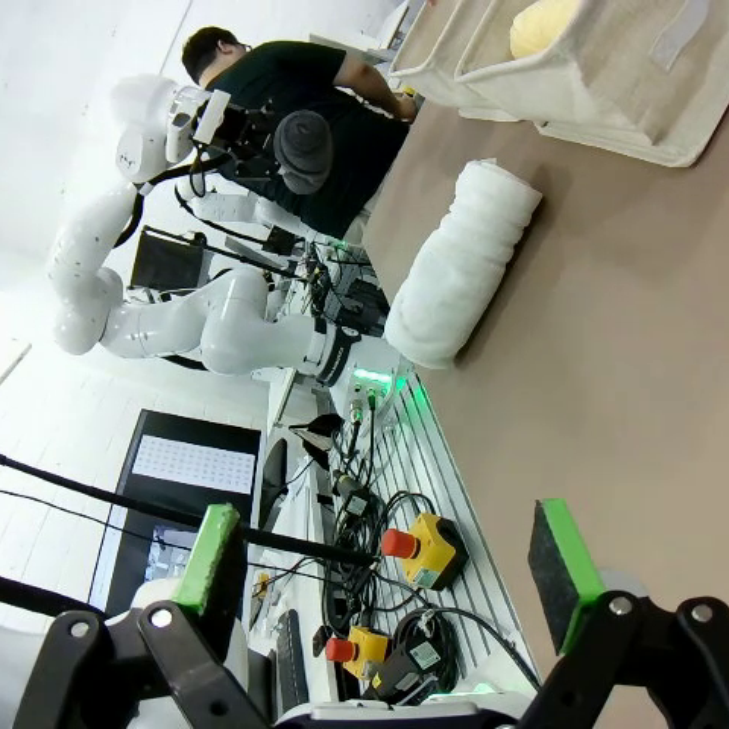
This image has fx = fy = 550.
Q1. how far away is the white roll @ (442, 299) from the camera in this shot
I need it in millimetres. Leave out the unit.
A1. 521

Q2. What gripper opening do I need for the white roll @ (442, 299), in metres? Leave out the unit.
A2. 0.083

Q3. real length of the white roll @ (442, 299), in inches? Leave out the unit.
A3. 8.2

